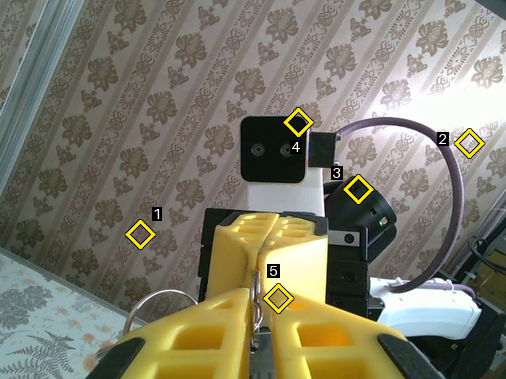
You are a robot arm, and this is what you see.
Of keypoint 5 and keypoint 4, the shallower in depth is keypoint 5.
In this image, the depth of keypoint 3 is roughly 0.258m.
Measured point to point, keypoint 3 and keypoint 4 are 0.101m apart.
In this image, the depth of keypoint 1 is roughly 0.709m.
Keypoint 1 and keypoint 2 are 0.765m apart.
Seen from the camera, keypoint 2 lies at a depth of 0.670m.
